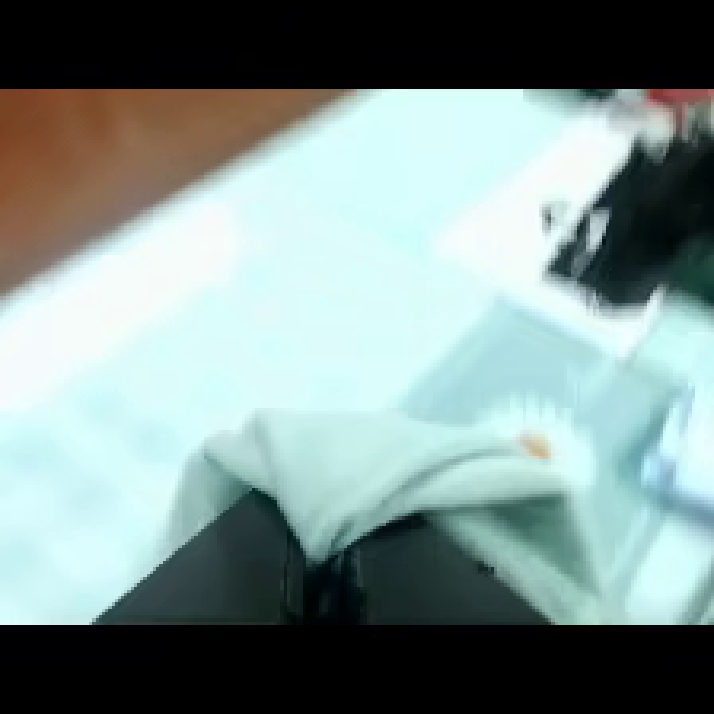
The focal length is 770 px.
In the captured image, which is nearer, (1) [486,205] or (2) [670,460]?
(2) [670,460]

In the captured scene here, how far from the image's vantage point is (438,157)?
1.058 metres

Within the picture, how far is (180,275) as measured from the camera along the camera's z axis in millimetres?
830

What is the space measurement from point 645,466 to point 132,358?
0.498 meters

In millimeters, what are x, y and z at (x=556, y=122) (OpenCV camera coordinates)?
(340, -376, 1165)

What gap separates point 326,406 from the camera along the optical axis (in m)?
0.732

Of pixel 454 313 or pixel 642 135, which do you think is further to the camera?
pixel 642 135

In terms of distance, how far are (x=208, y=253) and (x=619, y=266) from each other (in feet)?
1.617

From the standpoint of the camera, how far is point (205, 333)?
30.53 inches

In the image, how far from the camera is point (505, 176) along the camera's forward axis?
104.5 centimetres

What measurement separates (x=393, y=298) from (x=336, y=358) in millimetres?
119

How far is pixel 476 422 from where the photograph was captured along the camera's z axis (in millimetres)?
745

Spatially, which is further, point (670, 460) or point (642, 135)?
point (642, 135)

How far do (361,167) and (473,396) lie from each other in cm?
40.5

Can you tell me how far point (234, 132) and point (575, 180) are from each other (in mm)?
470

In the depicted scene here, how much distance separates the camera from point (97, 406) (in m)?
0.697

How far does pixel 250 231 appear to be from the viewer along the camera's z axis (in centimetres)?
89.9

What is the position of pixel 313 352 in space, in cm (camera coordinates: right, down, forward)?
(-1.9, -1.7, 77.6)

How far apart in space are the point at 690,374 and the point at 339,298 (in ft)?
1.277

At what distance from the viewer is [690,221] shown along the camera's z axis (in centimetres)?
96.3

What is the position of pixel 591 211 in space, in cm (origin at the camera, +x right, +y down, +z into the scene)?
(34.1, -20.8, 101.1)
